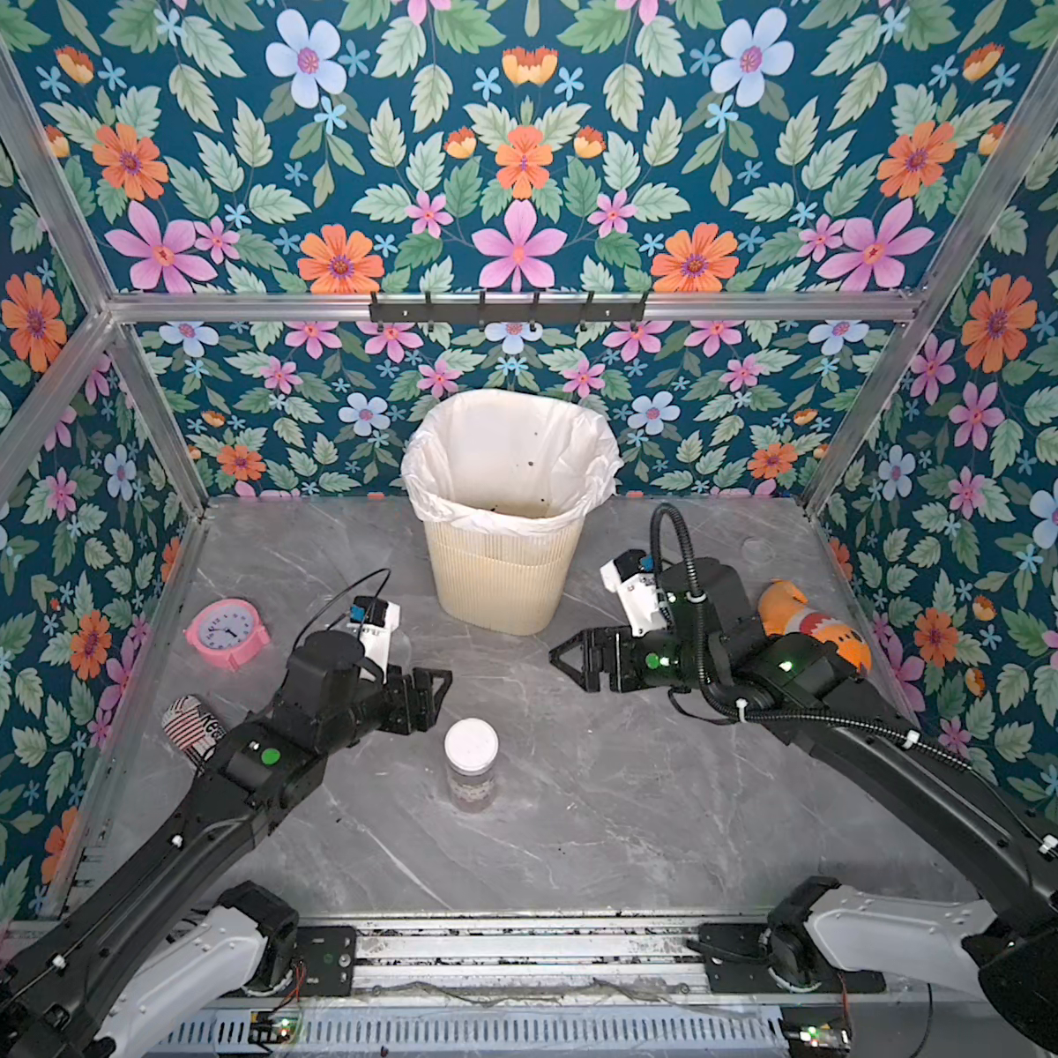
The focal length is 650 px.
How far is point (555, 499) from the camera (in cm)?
97.0
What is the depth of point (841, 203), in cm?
85.0
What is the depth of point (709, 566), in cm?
58.5
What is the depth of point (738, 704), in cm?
53.9
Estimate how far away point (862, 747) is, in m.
0.482
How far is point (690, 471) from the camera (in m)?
1.221
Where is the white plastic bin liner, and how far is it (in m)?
(507, 462), 0.993 m
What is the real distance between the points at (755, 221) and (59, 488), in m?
1.008
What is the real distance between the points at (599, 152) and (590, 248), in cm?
12.2
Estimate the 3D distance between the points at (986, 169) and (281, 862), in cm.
125.6
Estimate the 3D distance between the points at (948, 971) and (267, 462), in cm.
113.5
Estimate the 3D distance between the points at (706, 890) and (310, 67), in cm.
108.5
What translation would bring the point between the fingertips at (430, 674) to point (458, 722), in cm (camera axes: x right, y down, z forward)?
3.4, 5.7, -0.7
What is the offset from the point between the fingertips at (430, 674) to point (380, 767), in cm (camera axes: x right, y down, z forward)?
-7.9, 15.4, 12.7
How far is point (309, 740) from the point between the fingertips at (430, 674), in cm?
22.1
